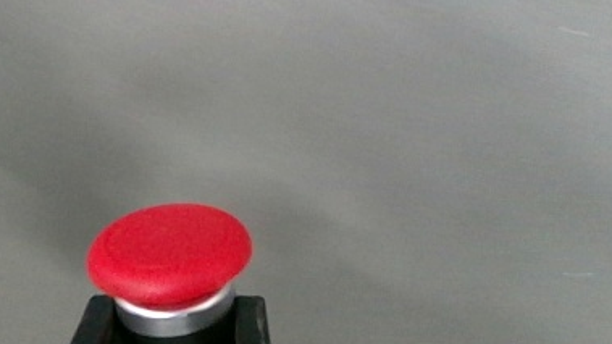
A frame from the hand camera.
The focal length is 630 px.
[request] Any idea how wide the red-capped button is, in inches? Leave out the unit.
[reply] 1.5
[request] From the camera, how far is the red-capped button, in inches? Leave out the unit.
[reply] 5.5
